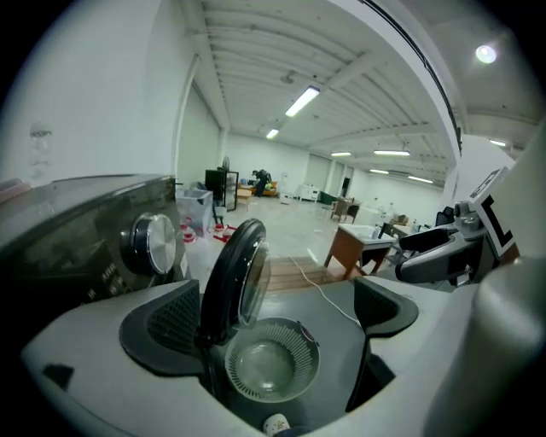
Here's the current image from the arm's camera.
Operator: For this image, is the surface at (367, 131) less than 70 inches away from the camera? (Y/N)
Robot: N
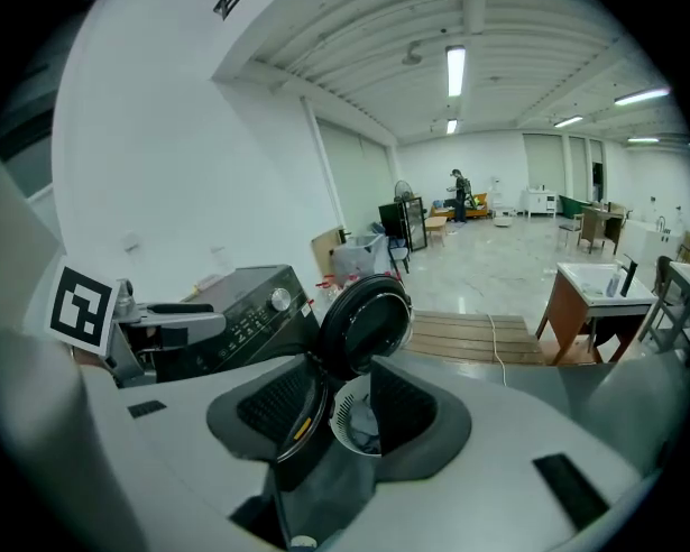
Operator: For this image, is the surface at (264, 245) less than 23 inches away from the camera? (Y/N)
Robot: N
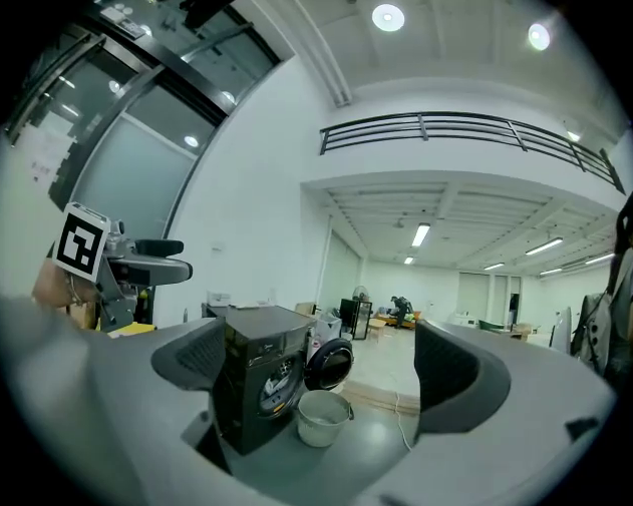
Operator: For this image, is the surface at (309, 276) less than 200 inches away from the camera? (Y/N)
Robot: Y
